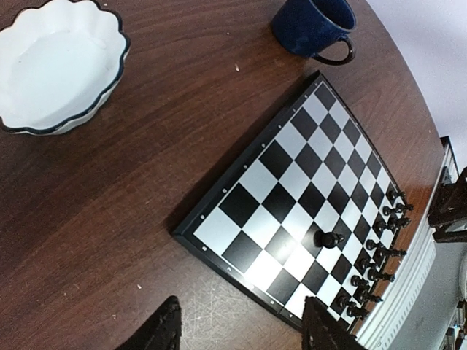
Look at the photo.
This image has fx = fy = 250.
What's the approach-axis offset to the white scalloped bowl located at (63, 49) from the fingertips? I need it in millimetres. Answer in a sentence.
Along the tool axis, the white scalloped bowl located at (63, 49) sits beyond the tool tip by 149 mm.

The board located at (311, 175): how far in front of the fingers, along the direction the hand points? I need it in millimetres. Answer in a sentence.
The approach depth from the fingertips to the board located at (311, 175) is about 188 mm.

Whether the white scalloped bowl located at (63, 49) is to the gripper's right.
no

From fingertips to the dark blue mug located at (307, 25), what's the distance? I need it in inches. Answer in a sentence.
Right now, the dark blue mug located at (307, 25) is 11.8 in from the gripper tips.

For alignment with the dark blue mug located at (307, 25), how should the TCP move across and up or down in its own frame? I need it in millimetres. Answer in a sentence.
To line the gripper up with the dark blue mug located at (307, 25) in its own frame, it should move 78 mm right and 156 mm up.

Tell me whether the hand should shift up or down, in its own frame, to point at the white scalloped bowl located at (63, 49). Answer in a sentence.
To aim directly at the white scalloped bowl located at (63, 49), the end effector must shift, in its own frame, up.

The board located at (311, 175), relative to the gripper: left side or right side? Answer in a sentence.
From the hand's current position, the board located at (311, 175) is to the right.

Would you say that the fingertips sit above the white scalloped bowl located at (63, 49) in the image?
No.

